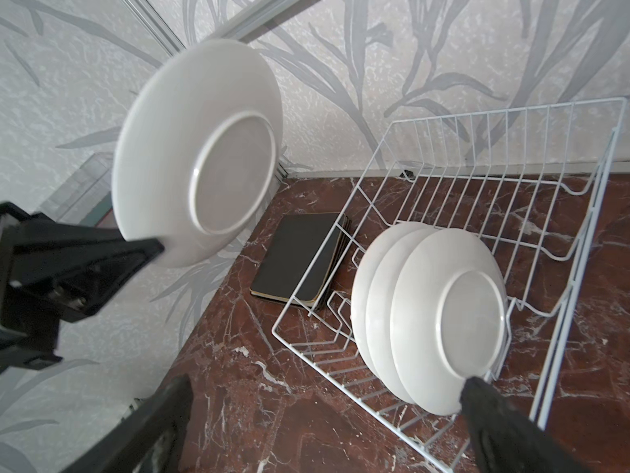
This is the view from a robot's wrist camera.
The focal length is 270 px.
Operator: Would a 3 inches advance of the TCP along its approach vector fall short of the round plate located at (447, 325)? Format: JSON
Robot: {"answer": true}
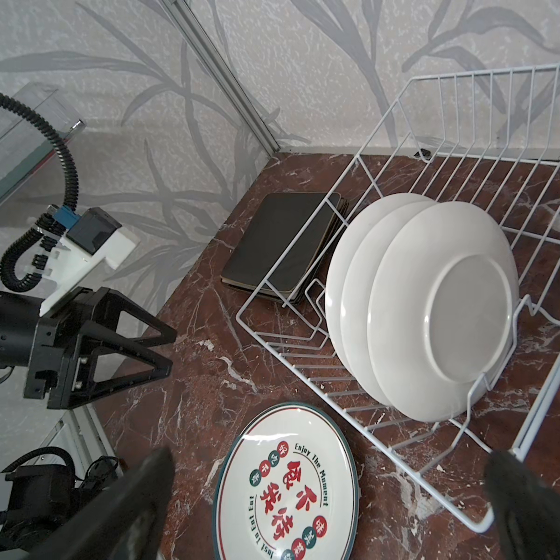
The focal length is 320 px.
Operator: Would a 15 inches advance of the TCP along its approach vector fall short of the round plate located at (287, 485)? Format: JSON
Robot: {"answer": false}
